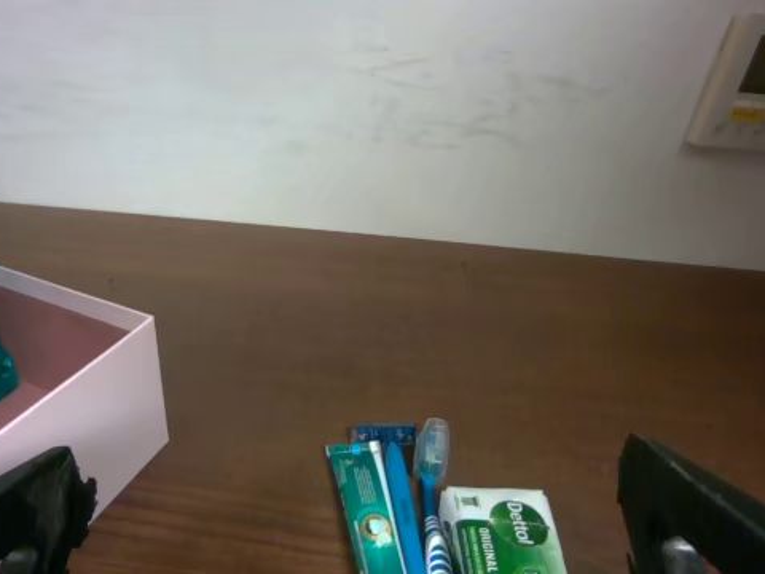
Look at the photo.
**If something were placed exactly halfway between the green packet @ (356, 459) and the green Dettol soap pack, would it appear to the left of the green packet @ (356, 459)?**
No.

**Sweeping a sheet leftward across the whole view, which ends up covered first: the green packet @ (356, 459) or the green Dettol soap pack?**
The green Dettol soap pack.

